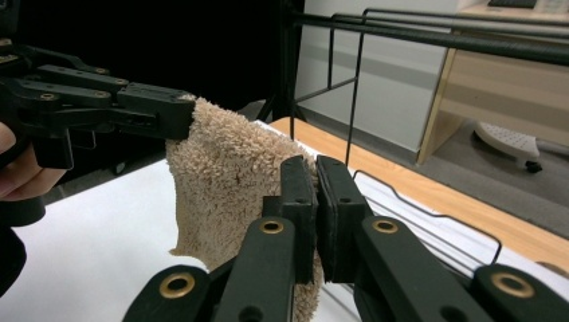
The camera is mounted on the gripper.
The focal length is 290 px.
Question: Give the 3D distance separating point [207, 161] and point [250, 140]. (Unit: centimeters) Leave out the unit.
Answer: 3.2

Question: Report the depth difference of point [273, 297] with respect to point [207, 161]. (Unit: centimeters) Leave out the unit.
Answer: -11.8

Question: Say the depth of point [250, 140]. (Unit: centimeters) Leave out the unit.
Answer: 15.3

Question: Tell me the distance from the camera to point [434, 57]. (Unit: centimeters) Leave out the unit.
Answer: 126.5

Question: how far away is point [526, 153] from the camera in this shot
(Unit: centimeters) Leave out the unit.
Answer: 144.4

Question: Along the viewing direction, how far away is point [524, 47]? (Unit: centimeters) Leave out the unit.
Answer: 80.2

